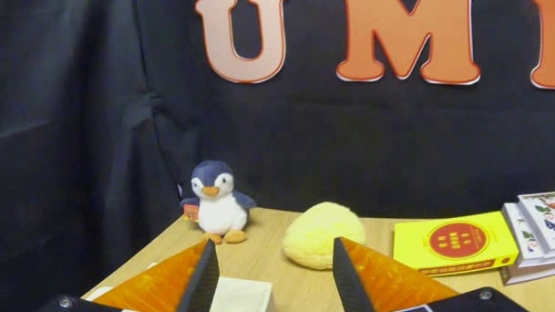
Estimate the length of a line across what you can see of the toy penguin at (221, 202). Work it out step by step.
Actual size ≈ 13.6 cm
Opposite edges: (193, 193), (248, 211)
Size in the image = sqrt((248 - 193)^2 + (211 - 193)^2) = 58 px
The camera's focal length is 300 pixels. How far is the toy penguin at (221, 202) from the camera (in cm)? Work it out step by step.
Depth = focal length * actual size / size in the image = 300 * 13.6 / 58 = 70.3 cm
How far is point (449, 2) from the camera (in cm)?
56.9
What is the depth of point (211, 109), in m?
0.956
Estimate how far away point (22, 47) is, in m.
0.606
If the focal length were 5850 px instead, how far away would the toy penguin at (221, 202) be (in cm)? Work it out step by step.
Depth = focal length * actual size / size in the image = 5850 * 13.6 / 58 = 1371.7 cm
